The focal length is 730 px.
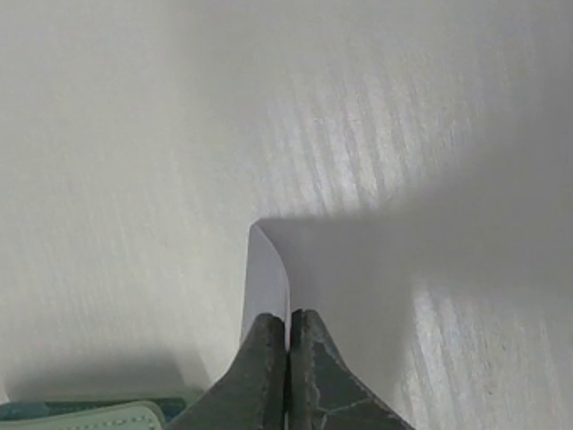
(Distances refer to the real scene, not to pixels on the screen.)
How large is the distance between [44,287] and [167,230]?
0.158 feet

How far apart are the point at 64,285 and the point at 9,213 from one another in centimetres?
2.5

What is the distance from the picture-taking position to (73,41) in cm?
17.7

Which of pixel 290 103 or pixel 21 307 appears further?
pixel 21 307

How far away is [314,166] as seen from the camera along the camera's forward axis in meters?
0.162

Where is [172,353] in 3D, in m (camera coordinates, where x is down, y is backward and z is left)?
(0.037, -0.195, 0.030)

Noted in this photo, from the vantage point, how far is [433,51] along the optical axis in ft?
0.474

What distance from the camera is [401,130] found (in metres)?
0.152

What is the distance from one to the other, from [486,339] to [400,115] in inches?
2.07

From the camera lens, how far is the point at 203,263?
0.599ft

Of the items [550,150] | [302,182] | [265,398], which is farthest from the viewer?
[302,182]

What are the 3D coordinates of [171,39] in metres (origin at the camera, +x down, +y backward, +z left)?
(-0.039, -0.167, 0.026)

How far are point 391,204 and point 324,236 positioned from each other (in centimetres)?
1.8

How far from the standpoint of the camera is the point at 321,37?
153 millimetres

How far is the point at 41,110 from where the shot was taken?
0.616 feet

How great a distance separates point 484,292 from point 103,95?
10.1 cm

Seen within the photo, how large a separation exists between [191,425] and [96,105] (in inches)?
4.45

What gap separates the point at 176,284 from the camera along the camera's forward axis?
0.616ft

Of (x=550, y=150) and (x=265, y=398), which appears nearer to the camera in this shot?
(x=265, y=398)

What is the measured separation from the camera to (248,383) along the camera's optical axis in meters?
0.101

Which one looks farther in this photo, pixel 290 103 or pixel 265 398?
pixel 290 103

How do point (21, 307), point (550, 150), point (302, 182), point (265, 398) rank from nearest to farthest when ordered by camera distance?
point (265, 398) → point (550, 150) → point (302, 182) → point (21, 307)

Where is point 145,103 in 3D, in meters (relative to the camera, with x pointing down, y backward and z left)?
(-0.026, -0.175, 0.033)
